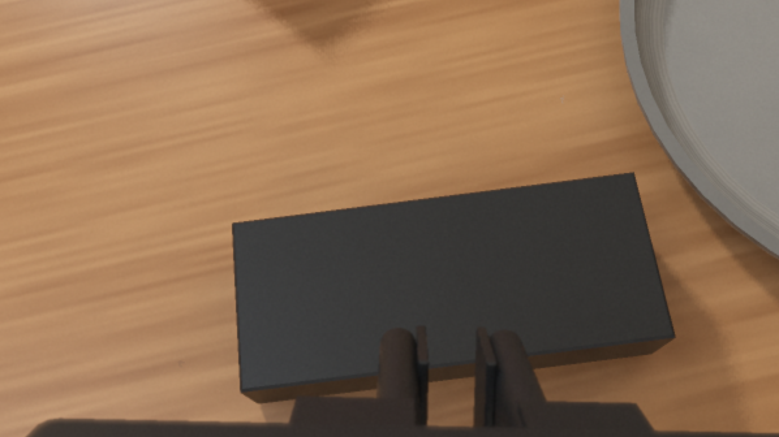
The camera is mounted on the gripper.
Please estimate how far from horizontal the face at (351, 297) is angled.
0°
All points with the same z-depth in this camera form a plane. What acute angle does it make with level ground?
20°
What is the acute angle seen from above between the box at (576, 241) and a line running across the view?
7°
